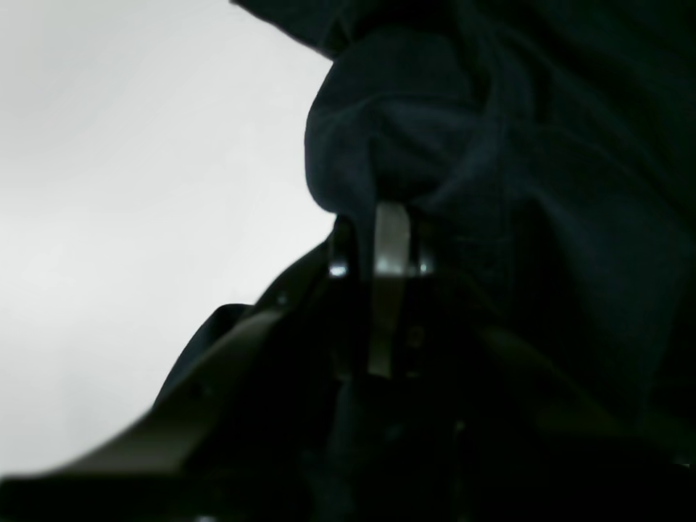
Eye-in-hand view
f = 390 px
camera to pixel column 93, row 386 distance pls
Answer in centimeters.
Roughly 26.6 cm from the viewpoint.
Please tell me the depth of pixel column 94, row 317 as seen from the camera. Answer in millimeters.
Pixel column 94, row 317 sits about 271 mm away.
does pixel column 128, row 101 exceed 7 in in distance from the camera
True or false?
true
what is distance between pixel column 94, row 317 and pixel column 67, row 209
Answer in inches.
Just about 3.0 in.
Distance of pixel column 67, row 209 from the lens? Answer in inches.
It's about 10.9 in away.
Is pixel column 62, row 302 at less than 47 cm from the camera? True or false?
true
